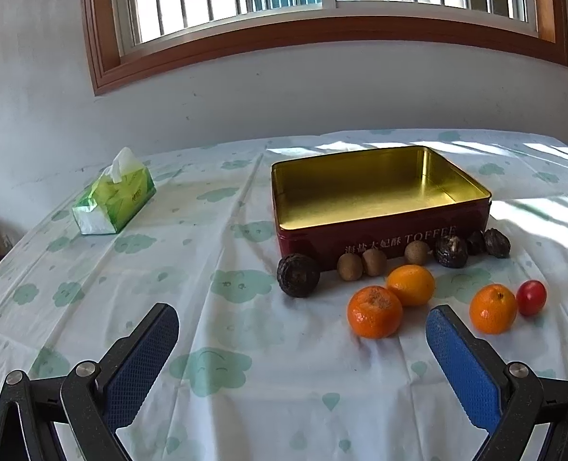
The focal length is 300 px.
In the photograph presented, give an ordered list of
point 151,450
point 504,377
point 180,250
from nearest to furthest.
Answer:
point 504,377, point 151,450, point 180,250

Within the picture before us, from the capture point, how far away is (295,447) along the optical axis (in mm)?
148

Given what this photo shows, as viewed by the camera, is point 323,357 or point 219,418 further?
point 323,357

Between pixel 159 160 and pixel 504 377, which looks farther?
pixel 159 160

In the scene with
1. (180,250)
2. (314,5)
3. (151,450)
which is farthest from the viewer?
(314,5)

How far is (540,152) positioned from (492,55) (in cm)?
32.6

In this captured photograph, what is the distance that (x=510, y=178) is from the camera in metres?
0.381

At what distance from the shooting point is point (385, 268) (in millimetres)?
262

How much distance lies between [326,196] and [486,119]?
640 millimetres

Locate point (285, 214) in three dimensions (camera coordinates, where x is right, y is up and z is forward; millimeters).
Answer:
(2, 20, 377)

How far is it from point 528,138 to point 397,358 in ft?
2.307

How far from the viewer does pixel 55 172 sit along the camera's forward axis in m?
0.956

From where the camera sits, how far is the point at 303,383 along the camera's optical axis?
0.188 meters

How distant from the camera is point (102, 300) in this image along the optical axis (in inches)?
11.12

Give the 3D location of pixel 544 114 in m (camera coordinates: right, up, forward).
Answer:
(0.810, 0.359, 0.598)

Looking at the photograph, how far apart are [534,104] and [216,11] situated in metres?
1.077

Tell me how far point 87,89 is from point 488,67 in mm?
1254

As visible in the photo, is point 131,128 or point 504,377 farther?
point 131,128

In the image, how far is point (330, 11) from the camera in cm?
65.0

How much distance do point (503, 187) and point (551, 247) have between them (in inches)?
6.05

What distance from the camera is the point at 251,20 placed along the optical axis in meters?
0.680

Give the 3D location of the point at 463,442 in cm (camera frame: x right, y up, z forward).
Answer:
(10.8, -13.5, 12.3)

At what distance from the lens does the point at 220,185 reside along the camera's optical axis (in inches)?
19.24
